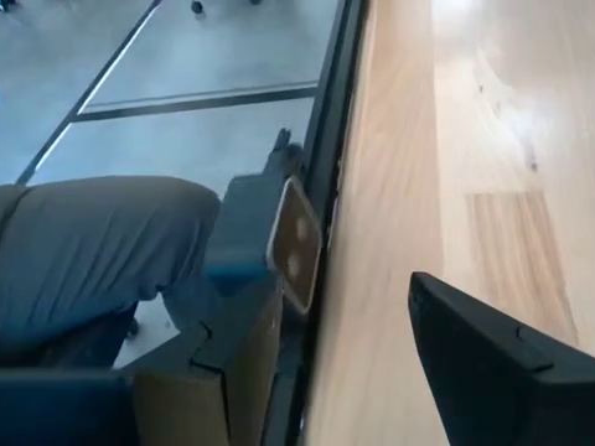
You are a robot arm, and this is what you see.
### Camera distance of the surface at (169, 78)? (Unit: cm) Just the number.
213.6

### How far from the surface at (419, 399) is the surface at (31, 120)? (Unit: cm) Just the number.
265.1

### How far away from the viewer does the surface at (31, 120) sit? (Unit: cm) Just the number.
224.8

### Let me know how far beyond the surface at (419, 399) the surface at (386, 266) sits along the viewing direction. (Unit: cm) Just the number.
3.7

